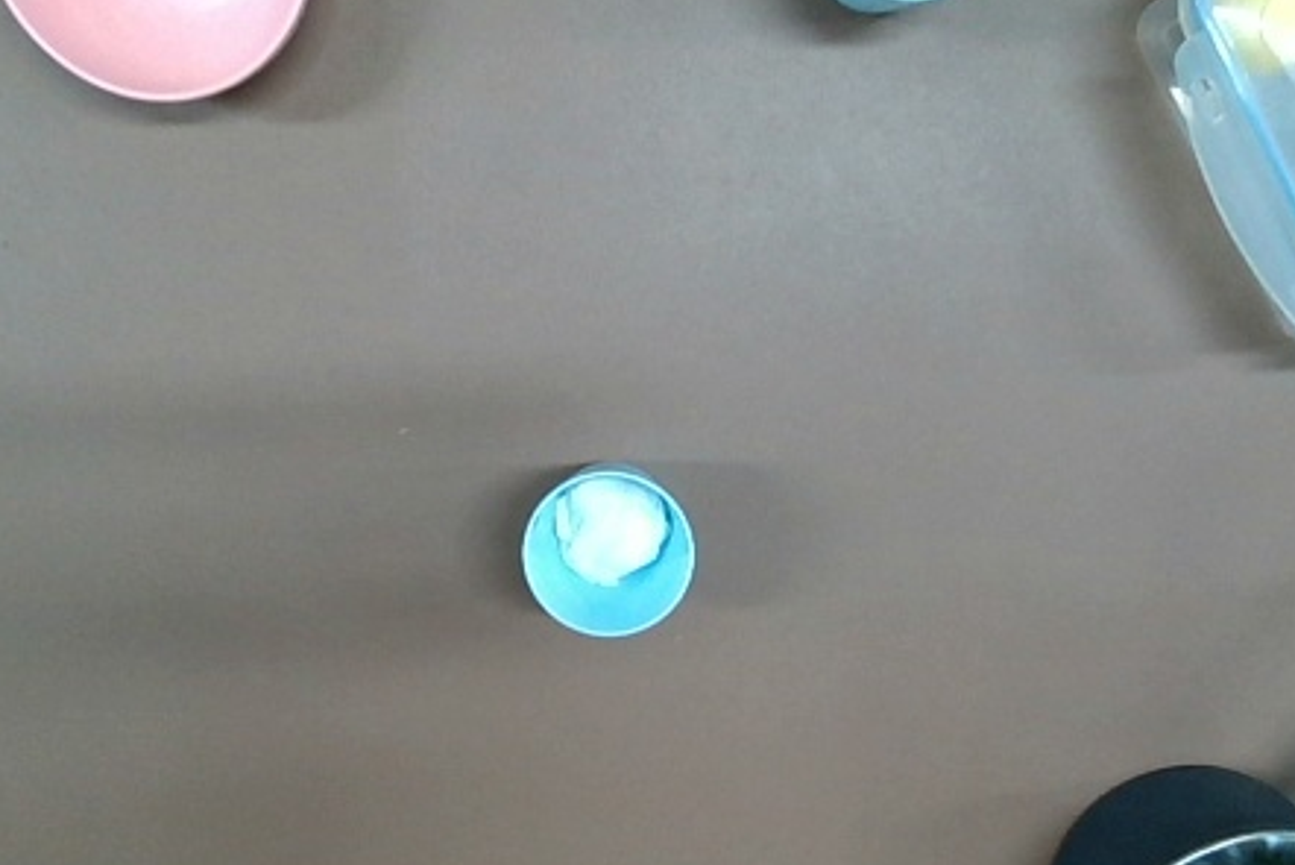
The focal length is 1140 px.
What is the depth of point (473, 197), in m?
0.544
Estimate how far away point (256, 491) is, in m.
0.579
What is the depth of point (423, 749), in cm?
62.0
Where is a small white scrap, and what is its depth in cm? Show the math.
Location: (610, 523)
Endpoints: (558, 532), (669, 532)
Span in pixels = 669 − 558 = 111 px
True span ≈ 5.7 cm
Distance from the camera = focal length × true span ÷ span in pixels = 1140 × 5.7 ÷ 111 = 58.5 cm
